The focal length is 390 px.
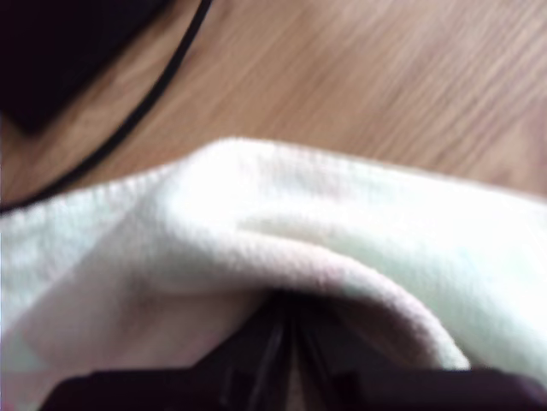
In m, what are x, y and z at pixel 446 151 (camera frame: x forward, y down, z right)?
(0.142, -0.021, 0.061)

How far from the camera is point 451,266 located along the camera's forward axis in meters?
0.12

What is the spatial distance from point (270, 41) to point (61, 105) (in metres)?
0.09

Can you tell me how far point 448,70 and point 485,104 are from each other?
0.02 metres

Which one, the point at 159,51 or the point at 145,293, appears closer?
the point at 145,293

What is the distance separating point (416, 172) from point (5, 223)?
0.511 ft

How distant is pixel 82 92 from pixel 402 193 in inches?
5.45

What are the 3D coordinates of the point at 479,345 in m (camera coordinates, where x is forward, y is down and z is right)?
(0.120, 0.042, 0.061)

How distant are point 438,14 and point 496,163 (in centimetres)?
6.7

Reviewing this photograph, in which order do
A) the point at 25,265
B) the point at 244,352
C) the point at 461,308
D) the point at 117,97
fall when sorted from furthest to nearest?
the point at 117,97 > the point at 25,265 > the point at 461,308 > the point at 244,352

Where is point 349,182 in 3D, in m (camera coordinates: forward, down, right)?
(0.138, -0.010, 0.025)

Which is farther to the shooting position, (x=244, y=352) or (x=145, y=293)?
(x=145, y=293)

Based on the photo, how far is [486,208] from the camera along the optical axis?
0.13 meters

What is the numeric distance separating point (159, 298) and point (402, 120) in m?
0.11

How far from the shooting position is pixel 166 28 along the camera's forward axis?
0.17 m

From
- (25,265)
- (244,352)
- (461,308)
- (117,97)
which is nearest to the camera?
(244,352)

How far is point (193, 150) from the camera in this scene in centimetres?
15.4

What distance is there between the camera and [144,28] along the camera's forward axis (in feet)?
0.56

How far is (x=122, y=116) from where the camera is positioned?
6.37 inches

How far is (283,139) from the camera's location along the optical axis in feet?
0.49

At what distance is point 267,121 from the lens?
154 mm

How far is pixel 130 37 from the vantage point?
0.17 m
